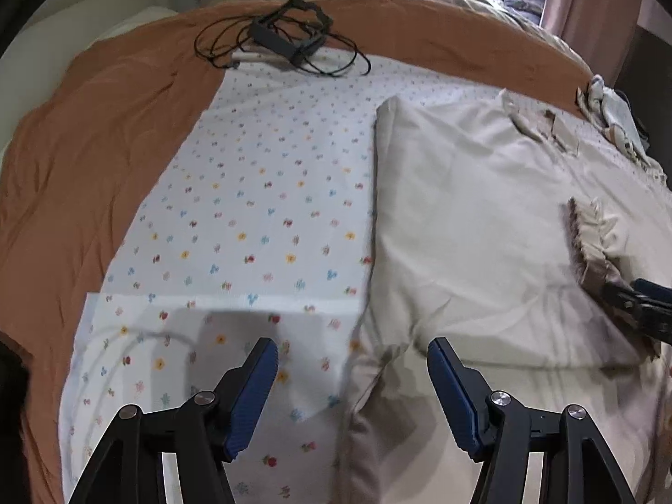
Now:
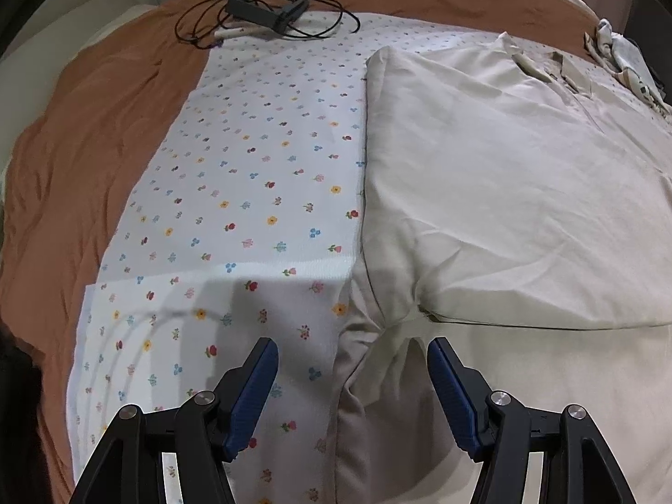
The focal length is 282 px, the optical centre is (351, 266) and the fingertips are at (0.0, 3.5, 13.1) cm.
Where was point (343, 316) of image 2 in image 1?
[354, 352]
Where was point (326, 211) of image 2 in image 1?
[341, 255]
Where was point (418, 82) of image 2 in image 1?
[422, 137]
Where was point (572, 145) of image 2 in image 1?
[552, 205]
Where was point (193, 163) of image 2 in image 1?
[207, 187]
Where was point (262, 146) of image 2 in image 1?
[279, 183]
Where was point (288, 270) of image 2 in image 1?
[308, 307]
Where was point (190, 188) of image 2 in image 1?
[205, 213]
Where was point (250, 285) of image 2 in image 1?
[272, 318]
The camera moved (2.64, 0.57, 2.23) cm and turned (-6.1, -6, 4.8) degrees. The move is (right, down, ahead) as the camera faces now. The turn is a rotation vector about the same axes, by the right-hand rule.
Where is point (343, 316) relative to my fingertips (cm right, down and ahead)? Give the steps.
In image 1: (354, 352)
Lens distortion: small
Corrected for the turn = (354, 352) rotated by (6.1, 6, -4.8) degrees = (389, 319)
Disparity in x = 389 - 343 = 46 px
Pixels from centre = 389 - 351 = 38 px
Depth = (focal length × move right - pixels from centre × move ahead) / disparity = (282 × 2.64 - 38 × 2.23) / 46 = (744.48 - 84.74) / 46 = 659.74 / 46 = 14.3 cm
Right of the camera = (x - centre x) × depth / focal length = (343 - 351) × 14.3 / 282 = -0.4 cm
Down from the camera = (y - centre y) × depth / focal length = (316 - 266) × 14.3 / 282 = 2.5 cm
Offset = (right, down, depth) - fingertips = (-0.4, 2.5, 14.3) - (0.0, 3.5, 13.1) = (-0.4, -1.0, 1.2) cm
Between the fingers? maybe
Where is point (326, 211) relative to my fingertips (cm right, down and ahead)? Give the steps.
In image 1: (341, 255)
Lens distortion: small
Corrected for the turn = (341, 255) rotated by (6.1, 6, -4.8) degrees = (368, 224)
Disparity in x = 368 - 326 = 42 px
Pixels from centre = 368 - 351 = 17 px
Depth = (focal length × move right - pixels from centre × move ahead) / disparity = (282 × 2.64 - 17 × 2.23) / 42 = (744.48 - 37.91) / 42 = 706.57 / 42 = 16.8 cm
Right of the camera = (x - centre x) × depth / focal length = (326 - 351) × 16.8 / 282 = -1.5 cm
Down from the camera = (y - centre y) × depth / focal length = (211 - 266) × 16.8 / 282 = -3.3 cm
Offset = (right, down, depth) - fingertips = (-1.5, -3.3, 16.8) - (0.0, 3.5, 13.1) = (-1.5, -6.8, 3.7) cm
Between the fingers? no
